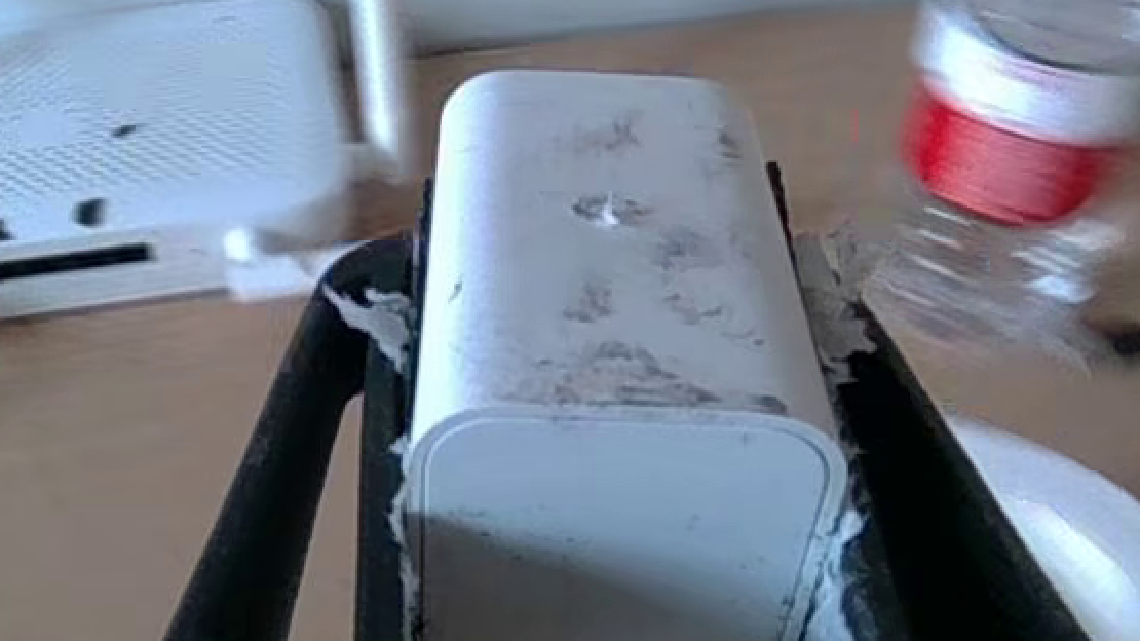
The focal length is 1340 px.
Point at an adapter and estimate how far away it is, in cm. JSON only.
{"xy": [615, 405], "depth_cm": 8.5}
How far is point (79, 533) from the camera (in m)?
0.420
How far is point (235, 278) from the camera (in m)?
0.476
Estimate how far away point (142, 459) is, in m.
0.438
